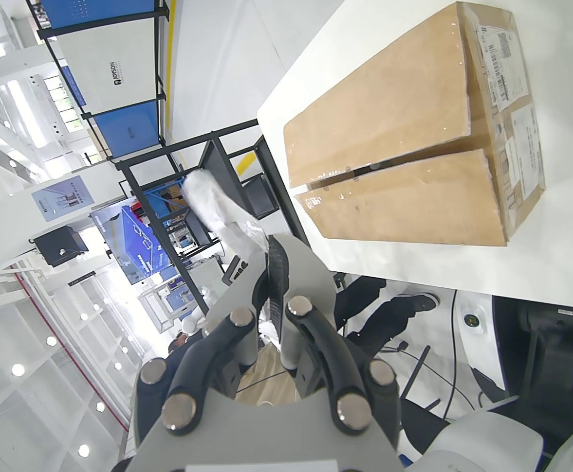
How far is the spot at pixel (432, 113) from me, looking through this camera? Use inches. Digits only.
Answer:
8.9
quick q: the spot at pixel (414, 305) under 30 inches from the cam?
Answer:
no
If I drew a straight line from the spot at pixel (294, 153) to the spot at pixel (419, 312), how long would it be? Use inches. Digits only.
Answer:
60.3
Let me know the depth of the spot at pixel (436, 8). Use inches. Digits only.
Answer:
12.2
